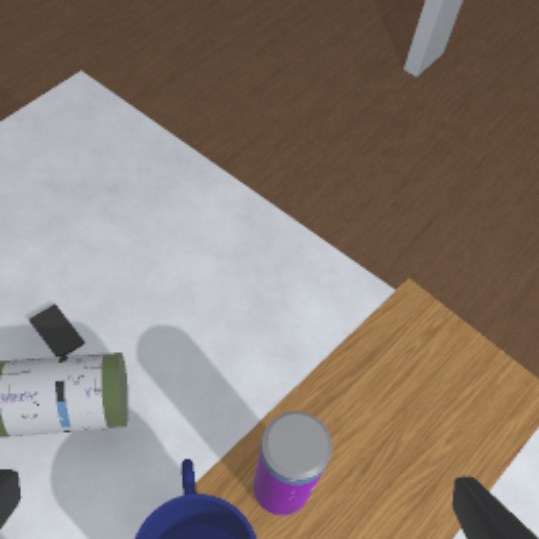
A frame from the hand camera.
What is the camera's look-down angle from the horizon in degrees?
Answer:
Roughly 56 deg
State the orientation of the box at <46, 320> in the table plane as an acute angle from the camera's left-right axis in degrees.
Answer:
Roughly 50 deg
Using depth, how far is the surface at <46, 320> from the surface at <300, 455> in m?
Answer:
Roughly 0.325 metres
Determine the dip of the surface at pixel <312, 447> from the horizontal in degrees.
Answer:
Roughly 0 deg
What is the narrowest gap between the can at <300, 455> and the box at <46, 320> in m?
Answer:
Roughly 0.219 metres
